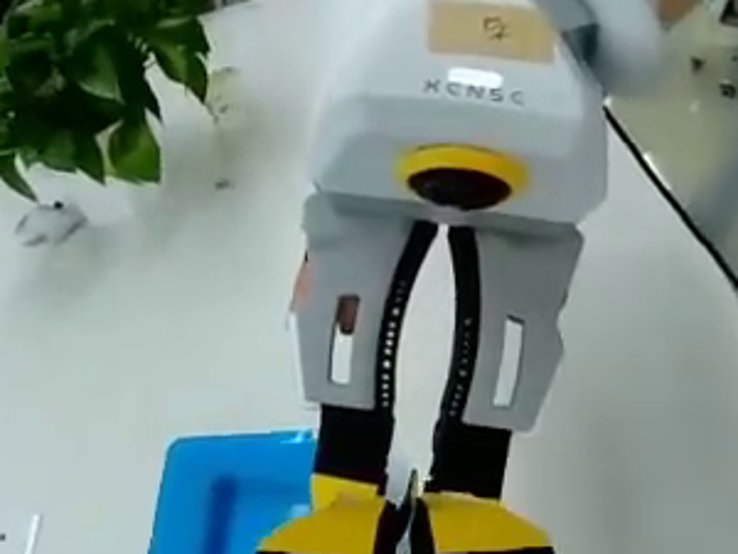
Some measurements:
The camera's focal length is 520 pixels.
Q: Depth check: which is nearer the camera, the spot at pixel [259, 392] or the spot at pixel [281, 508]?
A: spot at pixel [281, 508]
Q: Depth check: which is nearer the camera, the spot at pixel [488, 306] or the container at [205, 535]?
A: spot at pixel [488, 306]
Q: Depth check: which is nearer the camera, the spot at pixel [138, 540] or the spot at pixel [722, 99]?
A: spot at pixel [138, 540]
Q: Depth check: which is nearer the camera, the spot at pixel [441, 289] or the spot at pixel [665, 414]?
A: spot at pixel [665, 414]
Q: I'd like to know the distance between the container at [205, 535] and the spot at pixel [281, 508]. In mm, please.
A: 55
Q: In three-dimensional space, how far apart are the spot at pixel [488, 306] and the spot at pixel [722, 99], in mm?
A: 2456
Q: Estimate the distance that separates the spot at pixel [138, 540] and the spot at pixel [441, 289]. In mm, please.
A: 303
